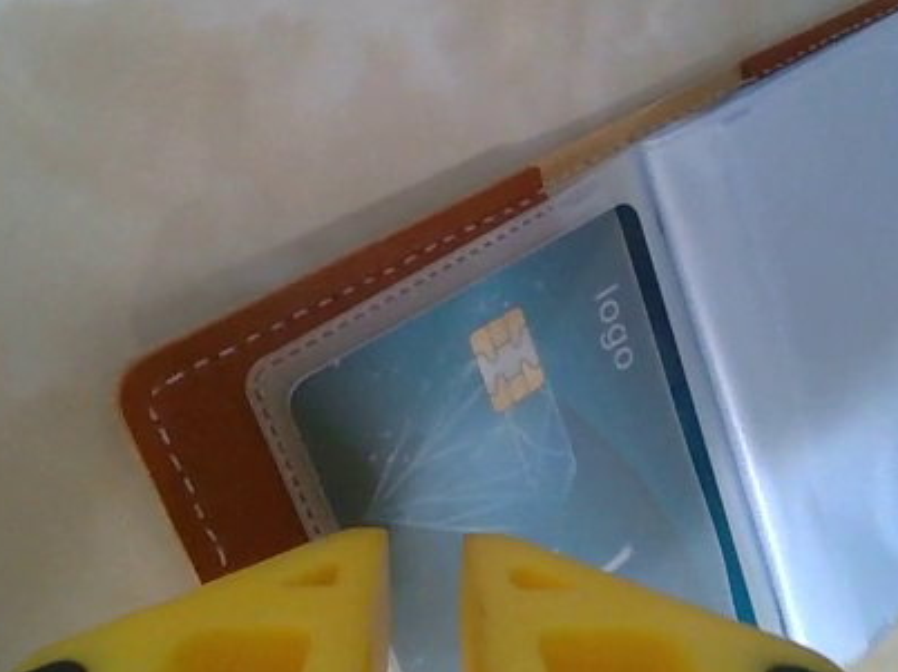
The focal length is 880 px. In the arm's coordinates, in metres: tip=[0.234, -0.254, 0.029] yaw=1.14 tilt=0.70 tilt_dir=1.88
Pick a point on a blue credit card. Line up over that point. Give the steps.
Blue credit card: at (526, 409)
Going straight down, the gripper lands at: (391, 555)
Gap right in the picture ≈ 0.019 m
Gap up in the picture ≈ 0.015 m
Picture right, in the arm's axes = (cos(yaw), sin(yaw)) = (cos(1.14), sin(1.14)) = (0.418, 0.909)
Picture up, in the arm's axes = (-sin(yaw), cos(yaw)) = (-0.909, 0.418)
Move = gap right × picture right + gap up × picture up = 0.019 × (0.418, 0.909) + 0.015 × (-0.909, 0.418) = (-0.006, 0.024) m
Target = tip + move = (0.234, -0.254) + (-0.006, 0.024) = (0.228, -0.230) m
Distance to move = √((-0.006)² + 0.024²) = 0.025 m
Lined up already (within 0.02 m)? 0.025 ≥ 0.02, so no
